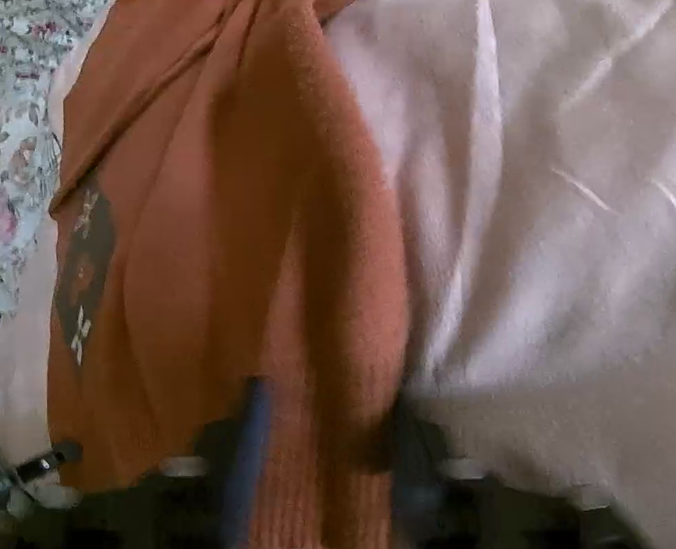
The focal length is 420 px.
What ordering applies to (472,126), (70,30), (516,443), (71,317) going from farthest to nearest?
1. (70,30)
2. (71,317)
3. (472,126)
4. (516,443)

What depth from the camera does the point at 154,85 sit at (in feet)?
0.979

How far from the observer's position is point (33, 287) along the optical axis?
489 mm

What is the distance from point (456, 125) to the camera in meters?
0.114

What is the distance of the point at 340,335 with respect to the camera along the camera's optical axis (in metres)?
0.113

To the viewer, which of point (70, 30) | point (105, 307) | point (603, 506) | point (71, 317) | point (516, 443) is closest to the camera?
point (603, 506)

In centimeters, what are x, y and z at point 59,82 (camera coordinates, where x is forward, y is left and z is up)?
(52.6, 45.1, 31.6)

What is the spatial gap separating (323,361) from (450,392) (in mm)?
37

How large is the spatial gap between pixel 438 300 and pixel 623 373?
5.2 centimetres

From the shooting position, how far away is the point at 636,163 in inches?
3.03

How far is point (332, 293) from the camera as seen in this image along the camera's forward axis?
11.7cm

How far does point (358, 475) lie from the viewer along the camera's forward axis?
0.348ft

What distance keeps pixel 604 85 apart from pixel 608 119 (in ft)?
0.033

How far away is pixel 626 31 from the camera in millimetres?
79

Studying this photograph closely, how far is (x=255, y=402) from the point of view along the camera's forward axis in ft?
0.350

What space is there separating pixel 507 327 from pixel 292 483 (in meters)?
0.077

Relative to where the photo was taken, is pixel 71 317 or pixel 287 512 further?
pixel 71 317

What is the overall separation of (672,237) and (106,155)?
16.26 inches

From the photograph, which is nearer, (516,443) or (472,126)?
(516,443)

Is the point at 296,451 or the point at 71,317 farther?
the point at 71,317

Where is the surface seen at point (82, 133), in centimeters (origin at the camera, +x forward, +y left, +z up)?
(38.1, 27.7, 15.5)

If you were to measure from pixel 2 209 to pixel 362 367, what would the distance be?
2.475 ft

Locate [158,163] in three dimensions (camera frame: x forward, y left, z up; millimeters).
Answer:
(269, 125, 78)
